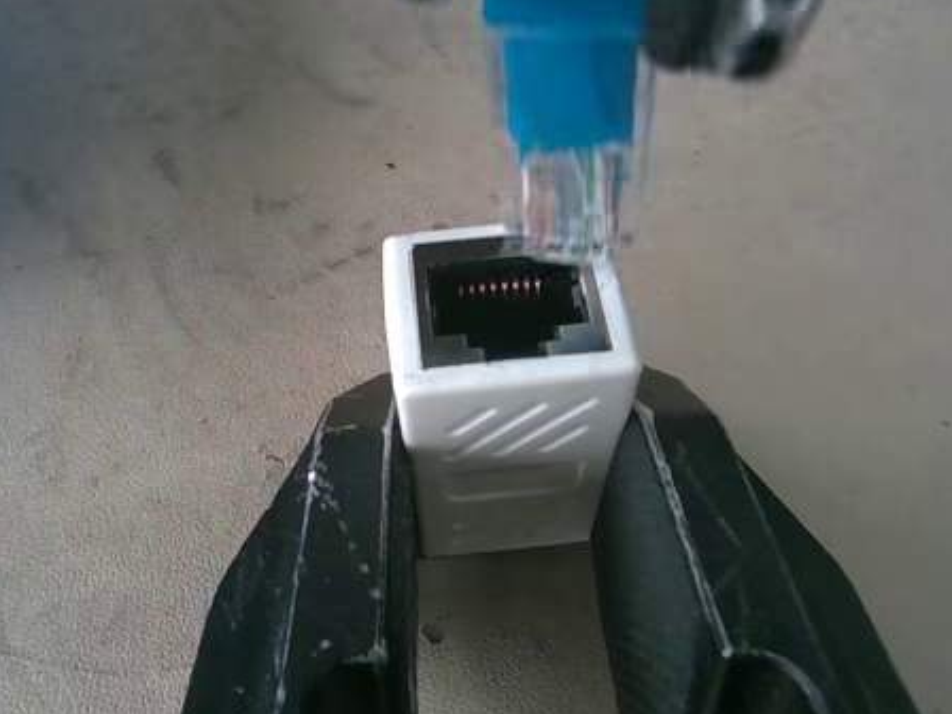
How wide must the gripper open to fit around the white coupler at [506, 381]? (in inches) 0.8 in
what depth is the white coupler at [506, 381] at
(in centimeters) 7.1 cm
